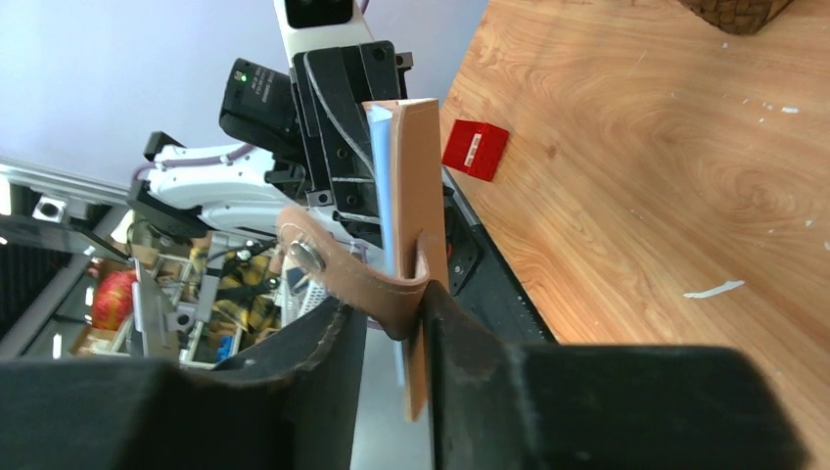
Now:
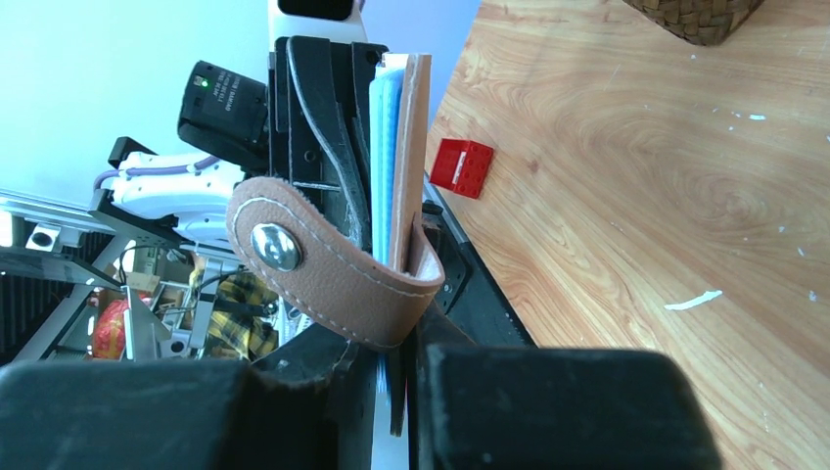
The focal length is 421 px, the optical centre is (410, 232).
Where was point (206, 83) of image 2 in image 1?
moved
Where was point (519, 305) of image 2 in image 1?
[532, 289]
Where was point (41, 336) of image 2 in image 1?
[39, 304]
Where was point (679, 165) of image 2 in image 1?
[705, 156]
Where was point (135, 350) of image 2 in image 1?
[143, 322]
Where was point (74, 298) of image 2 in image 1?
[72, 267]
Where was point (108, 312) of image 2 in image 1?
[106, 283]
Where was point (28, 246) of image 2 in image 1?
[35, 216]
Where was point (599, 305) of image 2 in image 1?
[616, 291]
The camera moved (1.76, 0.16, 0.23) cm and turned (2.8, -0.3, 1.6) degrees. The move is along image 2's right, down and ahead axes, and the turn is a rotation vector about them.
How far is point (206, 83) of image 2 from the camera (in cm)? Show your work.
Same point in image 1: it moved, so can't triangulate
Depth by eye ≈ 27.9 cm
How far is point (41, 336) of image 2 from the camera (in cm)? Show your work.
Same point in image 1: (39, 304)
Lens distortion: small
With the camera's turn undone = (39, 304) rotated by (-2.8, 0.3, -1.6) degrees = (42, 335)
Shift in x = 42 - 41 = 1 px, too small to triangulate
Depth by eye ≈ 434.9 cm
